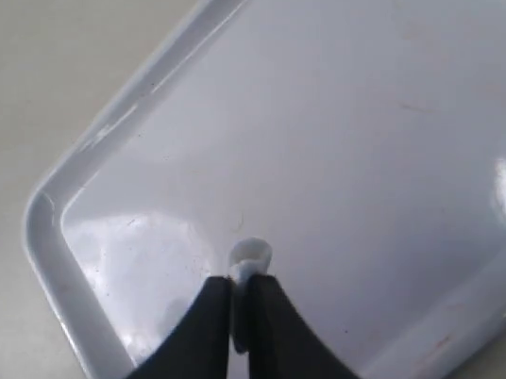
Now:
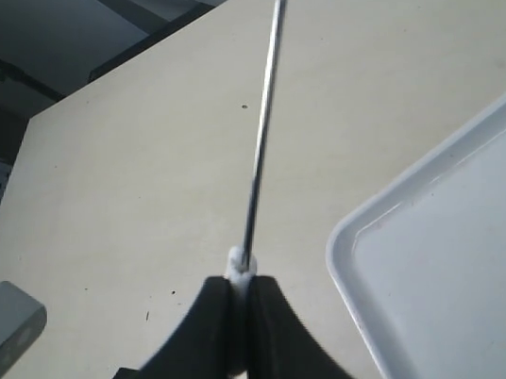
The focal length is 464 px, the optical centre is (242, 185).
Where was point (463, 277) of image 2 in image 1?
[171, 237]
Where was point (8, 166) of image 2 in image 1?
out of view
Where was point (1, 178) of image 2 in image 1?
out of view
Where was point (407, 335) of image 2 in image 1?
[119, 320]
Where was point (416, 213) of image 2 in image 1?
[120, 163]
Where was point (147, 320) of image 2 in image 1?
out of view
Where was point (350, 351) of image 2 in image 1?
[60, 353]
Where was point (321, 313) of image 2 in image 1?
[25, 311]
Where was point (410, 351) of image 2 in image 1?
[123, 340]
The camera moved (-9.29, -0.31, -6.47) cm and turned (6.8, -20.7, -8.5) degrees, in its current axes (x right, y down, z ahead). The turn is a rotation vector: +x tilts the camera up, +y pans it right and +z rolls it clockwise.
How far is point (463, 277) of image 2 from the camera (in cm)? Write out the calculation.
Match in image 1: (171, 237)
Lens distortion: small
Corrected for the turn = (171, 237) rotated by (-6.8, 20.7, 8.5) degrees = (329, 296)
Shift in x = 329 − 463 = -134 px
Pixels from centre = 329 − 242 = 87 px
Depth = (focal length × move right − pixels from centre × move ahead) ÷ shift = (464 × (-9.29) − 87 × (-6.47)) ÷ (-134) = (-4310.56 − (-562.89)) ÷ (-134) = -3747.67 ÷ (-134) = 28.0 cm
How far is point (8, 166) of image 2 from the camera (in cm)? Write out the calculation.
Match in image 1: out of view, so can't triangulate
Depth ≈ 168.2 cm
